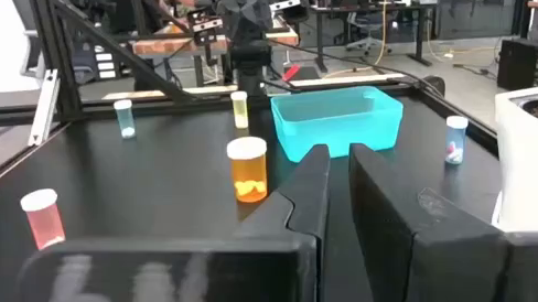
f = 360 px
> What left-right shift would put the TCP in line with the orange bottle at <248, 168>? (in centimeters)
8.2 to the left
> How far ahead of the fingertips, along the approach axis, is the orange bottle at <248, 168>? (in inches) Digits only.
10.1
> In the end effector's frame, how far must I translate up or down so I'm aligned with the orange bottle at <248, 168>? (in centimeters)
15.7 down
